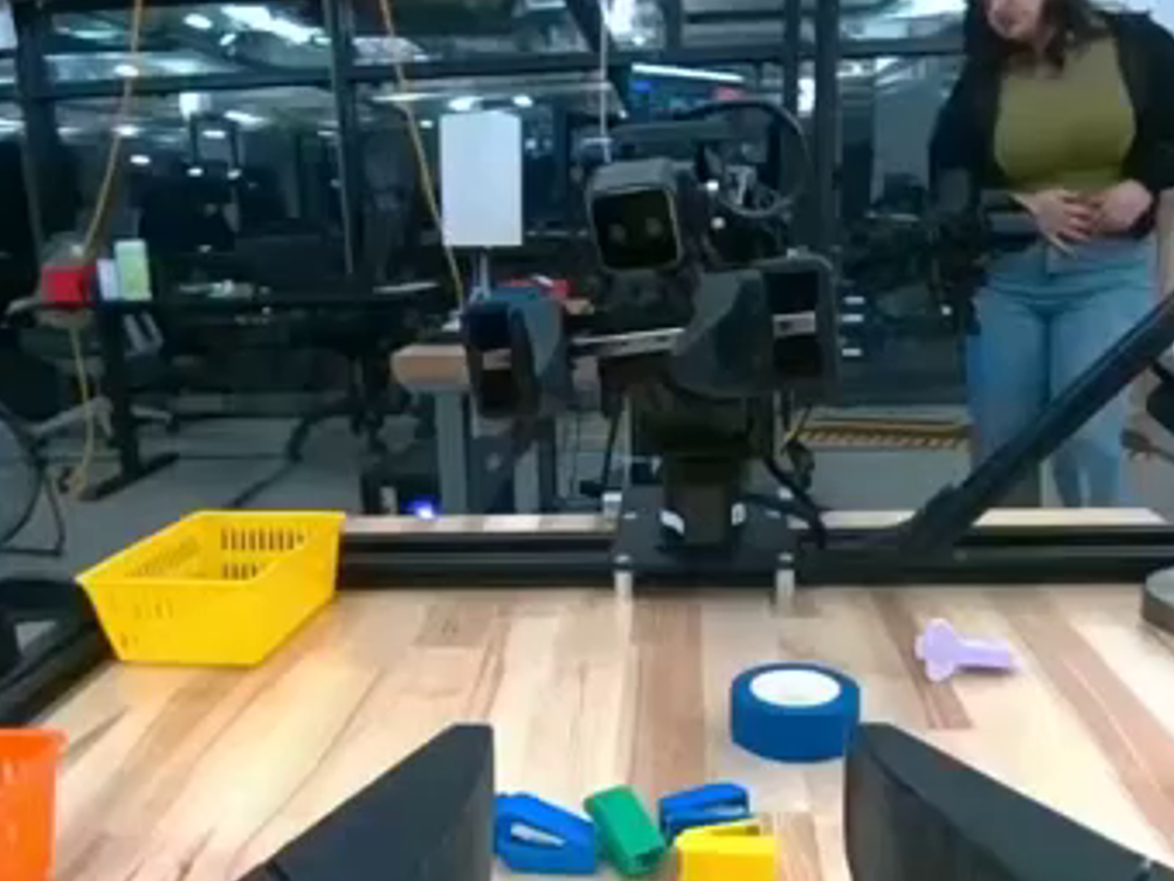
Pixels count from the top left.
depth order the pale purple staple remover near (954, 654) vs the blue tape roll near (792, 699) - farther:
The pale purple staple remover.
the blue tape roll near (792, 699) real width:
2.3 inches.
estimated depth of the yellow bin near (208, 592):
25.2 inches.
